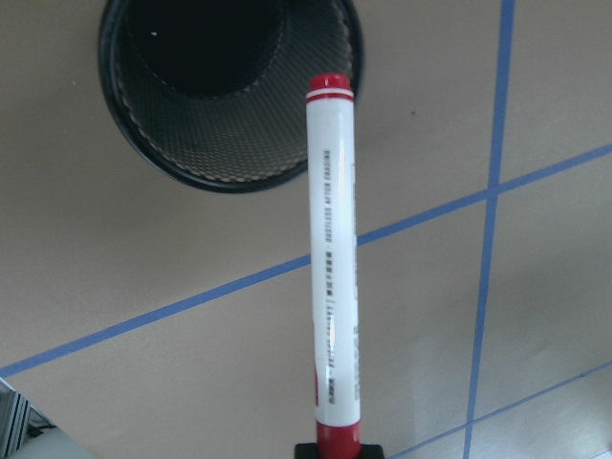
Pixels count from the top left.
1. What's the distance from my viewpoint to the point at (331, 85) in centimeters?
13.0
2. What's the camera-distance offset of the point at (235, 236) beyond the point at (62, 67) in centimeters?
9.3
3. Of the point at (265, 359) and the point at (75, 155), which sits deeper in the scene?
point at (265, 359)
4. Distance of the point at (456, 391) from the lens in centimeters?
55.5
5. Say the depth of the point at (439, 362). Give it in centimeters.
50.4
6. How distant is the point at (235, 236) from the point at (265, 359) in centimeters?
14.6
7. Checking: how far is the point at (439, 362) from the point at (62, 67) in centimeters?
45.5
